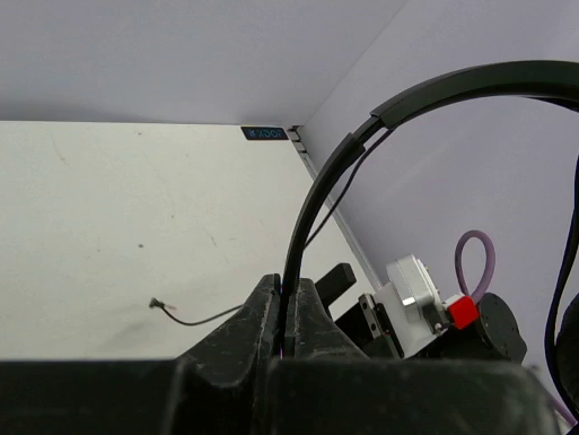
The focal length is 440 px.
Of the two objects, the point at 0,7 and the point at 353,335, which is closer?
the point at 353,335

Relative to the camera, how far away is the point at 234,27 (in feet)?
2.141

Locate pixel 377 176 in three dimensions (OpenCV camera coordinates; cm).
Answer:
(17.2, -7.9, 86.4)

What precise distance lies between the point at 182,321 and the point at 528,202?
21.43 inches

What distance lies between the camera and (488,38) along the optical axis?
68.5cm

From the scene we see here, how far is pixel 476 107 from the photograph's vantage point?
711mm

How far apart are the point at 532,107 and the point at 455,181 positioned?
16.3 cm

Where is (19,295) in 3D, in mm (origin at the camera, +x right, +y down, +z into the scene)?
(-303, 88, 501)

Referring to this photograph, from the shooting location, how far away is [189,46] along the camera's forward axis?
2.119ft

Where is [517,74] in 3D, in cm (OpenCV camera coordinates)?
(5.6, -3.5, 10.7)

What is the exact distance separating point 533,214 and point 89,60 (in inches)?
26.41

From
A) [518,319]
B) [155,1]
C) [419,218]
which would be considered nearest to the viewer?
[155,1]

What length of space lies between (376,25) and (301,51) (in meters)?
0.147

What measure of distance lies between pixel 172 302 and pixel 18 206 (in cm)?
22.2

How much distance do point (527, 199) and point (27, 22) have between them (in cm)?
70.7

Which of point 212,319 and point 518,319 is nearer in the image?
point 212,319

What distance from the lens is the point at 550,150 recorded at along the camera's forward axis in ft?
2.104

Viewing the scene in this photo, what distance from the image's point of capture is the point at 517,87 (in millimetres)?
108

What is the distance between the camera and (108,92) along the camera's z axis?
0.653 meters

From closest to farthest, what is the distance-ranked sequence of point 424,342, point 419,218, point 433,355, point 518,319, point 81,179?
point 424,342, point 433,355, point 81,179, point 518,319, point 419,218

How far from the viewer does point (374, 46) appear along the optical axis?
0.833 m

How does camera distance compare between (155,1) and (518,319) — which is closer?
(155,1)

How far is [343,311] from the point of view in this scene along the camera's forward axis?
74.6cm
